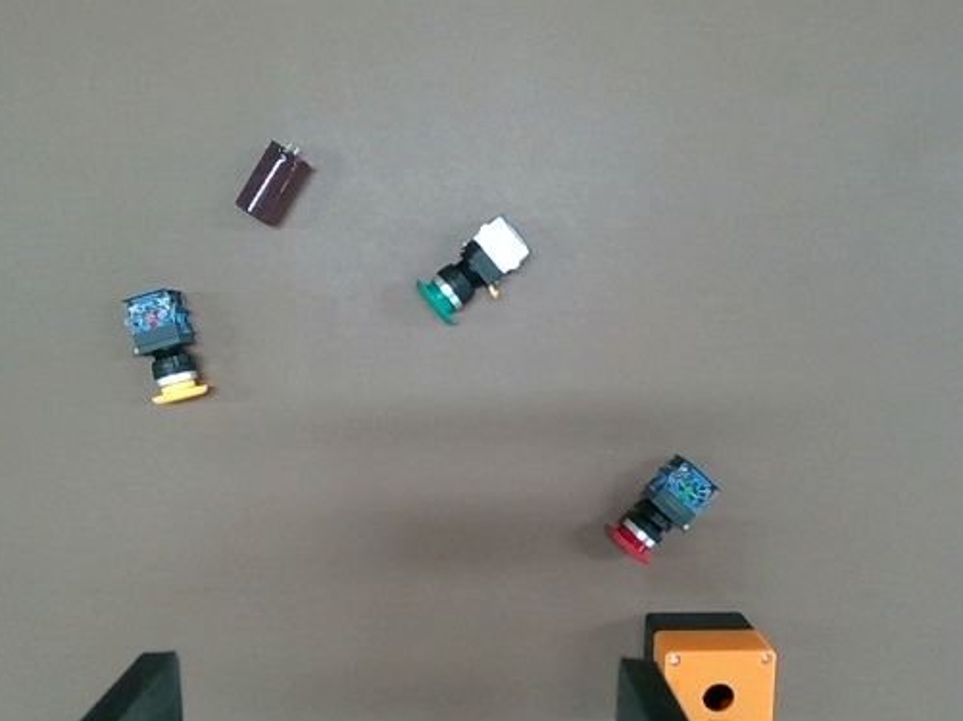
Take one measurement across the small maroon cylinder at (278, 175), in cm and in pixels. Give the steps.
Physical size ≈ 5.2 cm
Edge pixels: (255, 216), (294, 149)
Size in pixels = sqrt((294 - 255)^2 + (216 - 149)^2) = 78 px
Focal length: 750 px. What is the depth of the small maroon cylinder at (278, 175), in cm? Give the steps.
Distance from the camera = focal length * physical size / size in pixels = 750 * 5.2 / 78 = 50.0 cm
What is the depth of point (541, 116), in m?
0.52
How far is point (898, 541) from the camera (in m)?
0.56
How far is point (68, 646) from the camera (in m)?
0.59
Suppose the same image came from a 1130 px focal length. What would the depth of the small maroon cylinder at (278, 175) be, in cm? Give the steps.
Distance from the camera = focal length * physical size / size in pixels = 1130 * 5.2 / 78 = 75.3 cm
